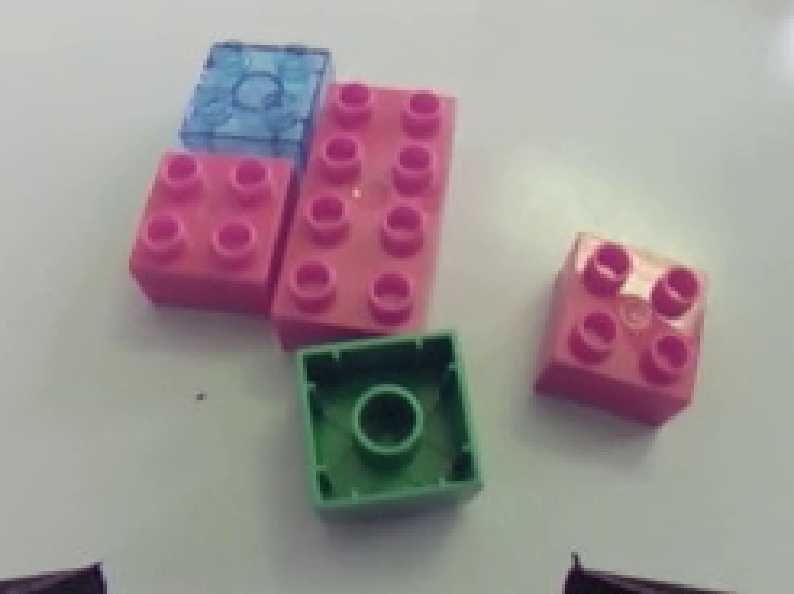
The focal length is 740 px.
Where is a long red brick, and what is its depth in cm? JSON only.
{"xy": [363, 204], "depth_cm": 15.3}
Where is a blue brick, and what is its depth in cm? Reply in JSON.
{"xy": [256, 95], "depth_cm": 16.6}
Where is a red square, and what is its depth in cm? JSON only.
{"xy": [208, 227], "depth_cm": 15.4}
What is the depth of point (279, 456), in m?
0.158
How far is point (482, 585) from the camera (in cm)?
14.7
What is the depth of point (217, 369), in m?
0.165
